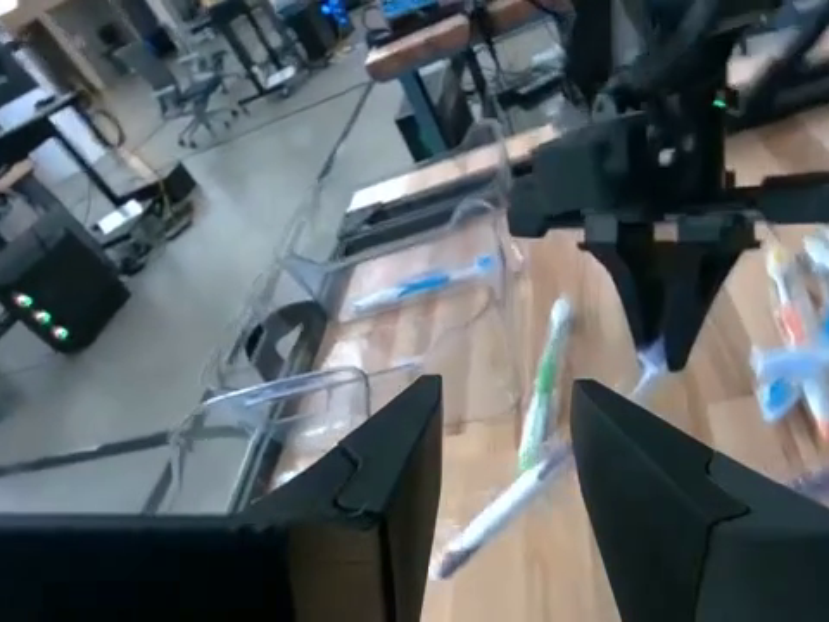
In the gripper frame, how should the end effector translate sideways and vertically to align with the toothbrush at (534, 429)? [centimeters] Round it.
It's 4 centimeters to the right and 17 centimeters down.
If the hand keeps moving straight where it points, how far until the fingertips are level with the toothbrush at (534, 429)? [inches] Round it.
10 inches from the fingertips.
